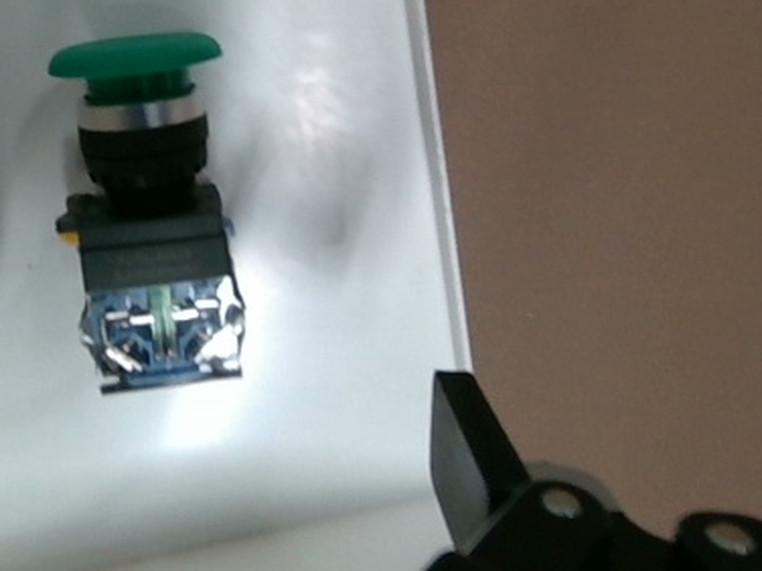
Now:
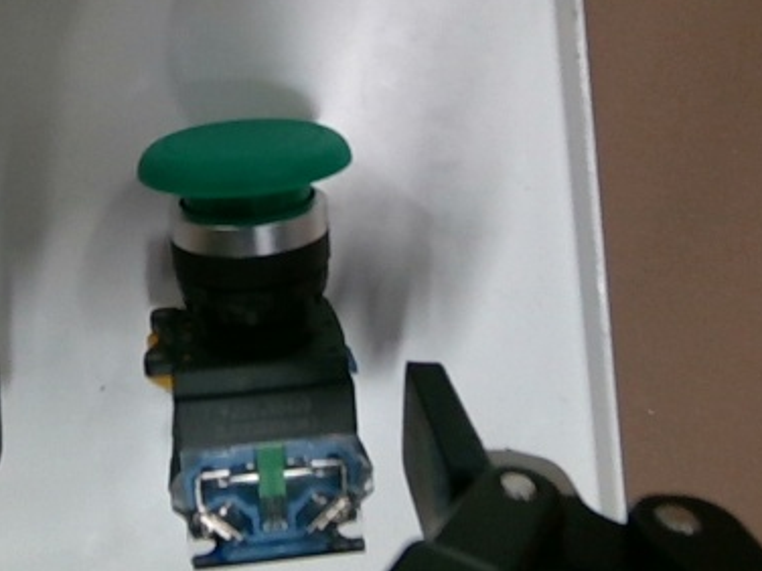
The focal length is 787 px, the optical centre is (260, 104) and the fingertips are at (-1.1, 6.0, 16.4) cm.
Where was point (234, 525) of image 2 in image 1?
[134, 357]
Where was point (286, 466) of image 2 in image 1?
[174, 307]
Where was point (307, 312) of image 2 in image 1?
[191, 183]
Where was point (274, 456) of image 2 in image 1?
[164, 297]
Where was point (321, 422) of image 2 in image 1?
[200, 267]
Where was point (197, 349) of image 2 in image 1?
[101, 216]
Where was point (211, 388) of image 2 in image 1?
[109, 240]
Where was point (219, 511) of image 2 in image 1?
[122, 346]
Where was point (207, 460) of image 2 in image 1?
[109, 300]
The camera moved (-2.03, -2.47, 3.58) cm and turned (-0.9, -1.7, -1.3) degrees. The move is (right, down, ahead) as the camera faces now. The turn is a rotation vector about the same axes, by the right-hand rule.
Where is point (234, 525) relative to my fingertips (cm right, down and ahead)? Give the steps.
Match in image 1: (134, 357)
Lens distortion: small
Without the rotation = (134, 357) rotated by (0.9, 1.7, 1.3) degrees = (153, 340)
Shift in y = 340 - 525 = -185 px
Pixels from centre = 340 - 104 = 236 px
Depth = (focal length · move down - pixels from centre · move ahead) / shift = (787 · (-2.47) - 236 · 3.58) / (-185) = (-1943.89 - 844.88) / (-185) = -2788.77 / (-185) = 15.1 cm
Right of the camera = (x - centre x) · depth / focal length = (234 - 260) · 15.1 / 787 = -0.5 cm
Down from the camera = (y - centre y) · depth / focal length = (525 - 104) · 15.1 / 787 = 8.1 cm
Offset = (right, down, depth) - fingertips = (-0.5, 8.1, 15.1) - (-1.1, 6.0, 16.4) = (0.6, 2.1, -1.3) cm
Between the fingers? no
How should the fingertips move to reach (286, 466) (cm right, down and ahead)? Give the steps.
Match in image 1: (174, 307)
Lens distortion: small
Without the rotation = (174, 307) rotated by (0.9, 1.7, 1.3) degrees = (193, 292)
Shift in y = 292 - 466 = -174 px
Pixels from centre = 292 - 104 = 188 px
Depth = (focal length · move down - pixels from centre · move ahead) / shift = (787 · (-2.47) - 188 · 3.58) / (-174) = (-1943.89 - 673.04) / (-174) = -2616.93 / (-174) = 15.0 cm
Right of the camera = (x - centre x) · depth / focal length = (286 - 260) · 15.0 / 787 = 0.5 cm
Down from the camera = (y - centre y) · depth / focal length = (466 - 104) · 15.0 / 787 = 6.9 cm
Offset = (right, down, depth) - fingertips = (0.5, 6.9, 15.0) - (-1.1, 6.0, 16.4) = (1.6, 0.9, -1.4) cm
Between the fingers? yes
